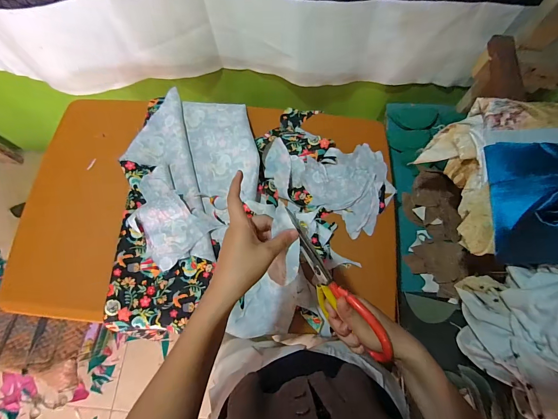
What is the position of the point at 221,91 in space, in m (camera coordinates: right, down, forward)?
(-0.171, -0.357, 0.893)

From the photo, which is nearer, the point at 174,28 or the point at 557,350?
the point at 557,350

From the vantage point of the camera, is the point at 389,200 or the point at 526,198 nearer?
the point at 526,198

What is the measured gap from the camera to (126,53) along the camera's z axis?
723mm

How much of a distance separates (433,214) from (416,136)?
21.3 cm

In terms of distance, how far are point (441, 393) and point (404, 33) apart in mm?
713

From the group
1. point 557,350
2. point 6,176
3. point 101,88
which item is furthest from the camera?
point 6,176

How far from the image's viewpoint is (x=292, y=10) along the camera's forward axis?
2.137 feet

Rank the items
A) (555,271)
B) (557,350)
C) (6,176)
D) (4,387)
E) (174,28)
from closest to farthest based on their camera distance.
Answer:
(557,350)
(555,271)
(174,28)
(4,387)
(6,176)

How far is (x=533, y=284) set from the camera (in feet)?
1.211

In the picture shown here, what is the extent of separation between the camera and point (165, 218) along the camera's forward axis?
0.579 m

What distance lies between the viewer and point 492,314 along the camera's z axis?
0.402m

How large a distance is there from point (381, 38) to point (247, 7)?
31.6cm

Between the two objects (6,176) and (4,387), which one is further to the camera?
(6,176)

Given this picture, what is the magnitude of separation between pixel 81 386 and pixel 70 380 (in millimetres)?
234

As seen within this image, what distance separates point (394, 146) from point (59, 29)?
2.654ft

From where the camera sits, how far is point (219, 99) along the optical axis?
0.910 meters

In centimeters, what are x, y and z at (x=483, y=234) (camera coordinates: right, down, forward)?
(30.5, 3.7, 42.0)

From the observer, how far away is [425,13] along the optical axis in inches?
24.47

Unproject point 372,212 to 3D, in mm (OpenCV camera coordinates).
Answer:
(199, 6, 605)

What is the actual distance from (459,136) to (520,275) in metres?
0.238

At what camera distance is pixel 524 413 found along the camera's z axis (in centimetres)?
36.0

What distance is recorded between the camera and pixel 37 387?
43.57 inches
